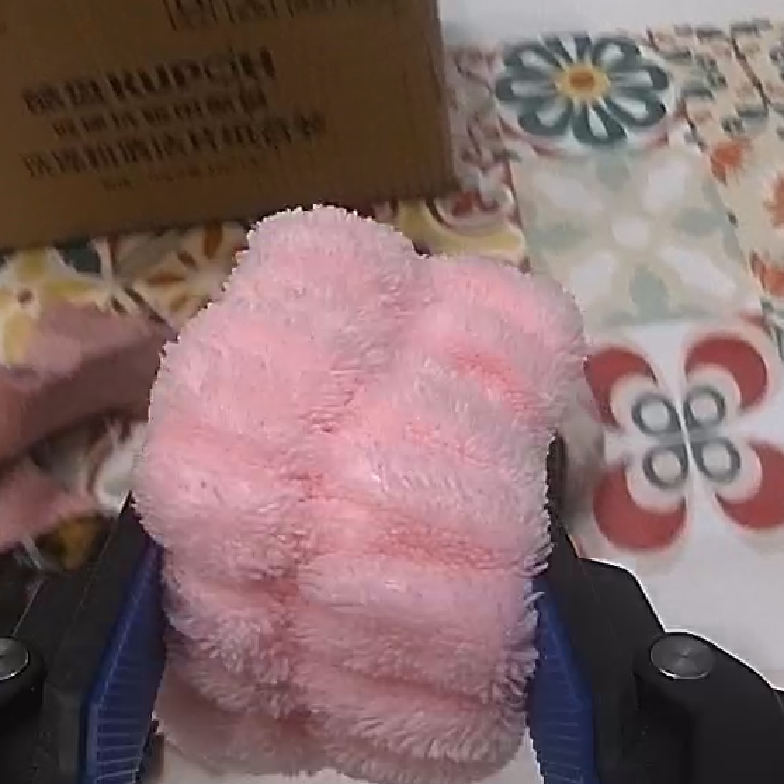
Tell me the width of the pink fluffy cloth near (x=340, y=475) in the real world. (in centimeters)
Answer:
4.9 cm
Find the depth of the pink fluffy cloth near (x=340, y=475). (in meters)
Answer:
0.097 m
